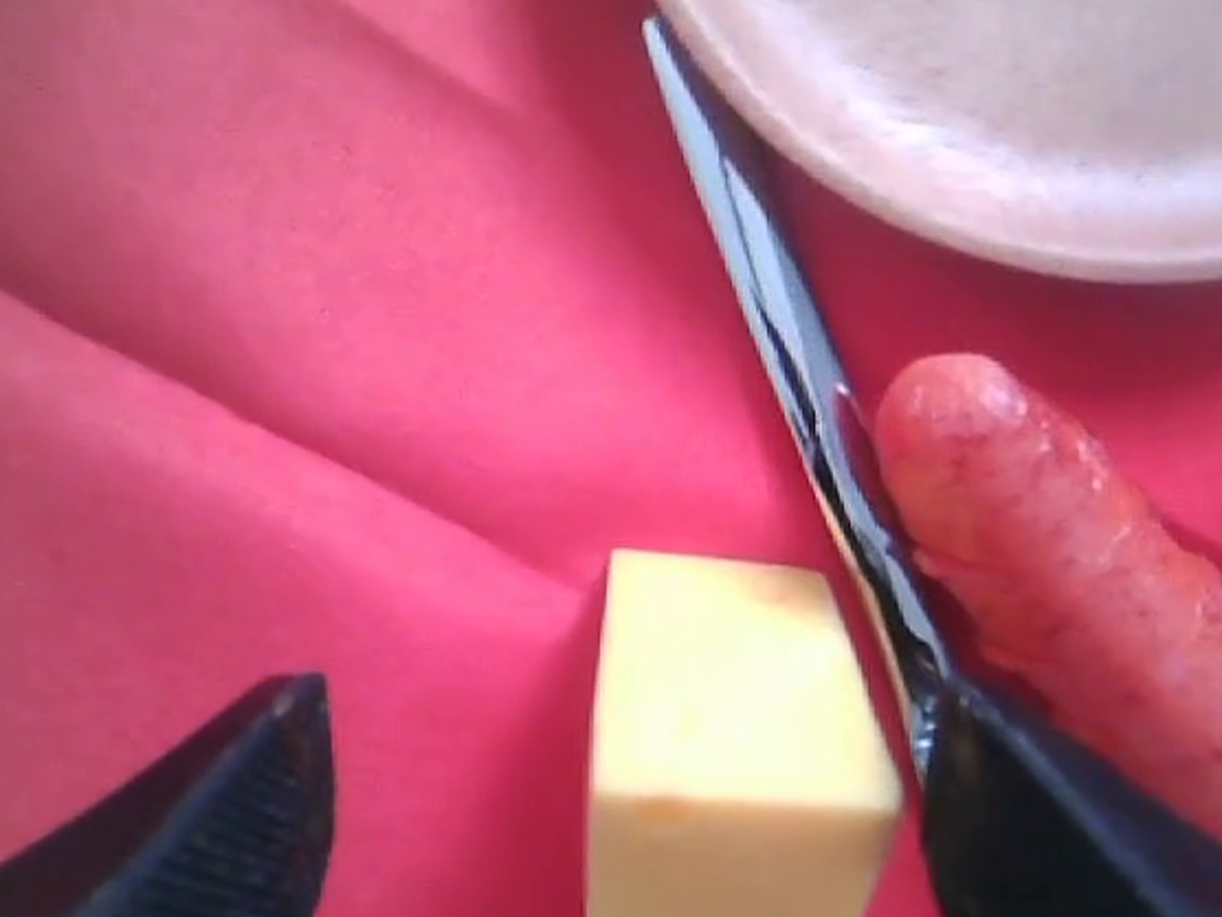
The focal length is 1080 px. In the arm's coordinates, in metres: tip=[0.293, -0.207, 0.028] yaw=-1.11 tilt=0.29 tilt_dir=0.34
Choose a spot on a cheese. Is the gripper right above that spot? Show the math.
Cheese: pixel (746, 779)
Going straight down, the gripper lands at: (642, 754)
Error right in the picture ≈ 0.010 m
Error up in the picture ≈ -0.002 m
Picture right, in the arm's axes = (cos(yaw), sin(yaw)) = (cos(-1.11), sin(-1.11)) = (0.445, -0.896)
Picture up, in the arm's axes = (-sin(yaw), cos(yaw)) = (0.896, 0.445)
Move = error right × picture right + error up × picture up = 0.010 × (0.445, -0.896) + (-0.002) × (0.896, 0.445) = (0.003, -0.010) m
New position = tip + move = (0.293, -0.207) + (0.003, -0.010) = (0.296, -0.217) m
Distance to move = √(0.003² + (-0.010)²) = 0.010 m
Lined up (within 0.02 m)? 0.010 < 0.02, so yes
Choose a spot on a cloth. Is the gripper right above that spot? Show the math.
Cloth: pixel (335, 328)
Going straight down, the gripper lands at: (642, 754)
Error right in the picture ≈ -0.043 m
Error up in the picture ≈ 0.049 m
Picture right, in the arm's axes = (cos(yaw), sin(yaw)) = (cos(-1.11), sin(-1.11)) = (0.445, -0.896)
Picture up, in the arm's axes = (-sin(yaw), cos(yaw)) = (0.896, 0.445)
Move = error right × picture right + error up × picture up = -0.043 × (0.445, -0.896) + 0.049 × (0.896, 0.445) = (0.025, 0.060) m
New position = tip + move = (0.293, -0.207) + (0.025, 0.060) = (0.318, -0.147) m
Distance to move = √(0.025² + 0.060²) = 0.065 m
Lined up (within 0.02 m)? 0.065 ≥ 0.02, so no
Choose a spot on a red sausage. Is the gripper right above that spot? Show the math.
Red sausage: pixel (1126, 630)
Going straight down, the gripper lands at: (642, 754)
Error right in the picture ≈ 0.061 m
Error up in the picture ≈ 0.010 m
Picture right, in the arm's axes = (cos(yaw), sin(yaw)) = (cos(-1.11), sin(-1.11)) = (0.445, -0.896)
Picture up, in the arm's axes = (-sin(yaw), cos(yaw)) = (0.896, 0.445)
Move = error right × picture right + error up × picture up = 0.061 × (0.445, -0.896) + 0.010 × (0.896, 0.445) = (0.036, -0.050) m
New position = tip + move = (0.293, -0.207) + (0.036, -0.050) = (0.329, -0.257) m
Distance to move = √(0.036² + (-0.050)²) = 0.062 m
Lined up (within 0.02 m)? 0.062 ≥ 0.02, so no
